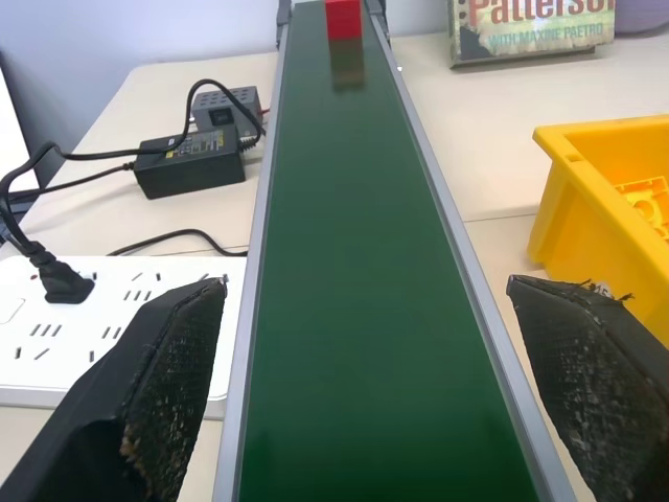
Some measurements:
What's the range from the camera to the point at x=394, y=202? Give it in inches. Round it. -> 8 inches
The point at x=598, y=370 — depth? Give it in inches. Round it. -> 3 inches
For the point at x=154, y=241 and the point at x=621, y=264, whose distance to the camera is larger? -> the point at x=154, y=241
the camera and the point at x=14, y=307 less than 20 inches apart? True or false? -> true
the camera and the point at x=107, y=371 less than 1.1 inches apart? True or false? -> false
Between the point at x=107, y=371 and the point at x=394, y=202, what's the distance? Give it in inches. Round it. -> 7 inches
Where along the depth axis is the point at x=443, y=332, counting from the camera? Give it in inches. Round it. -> 6 inches
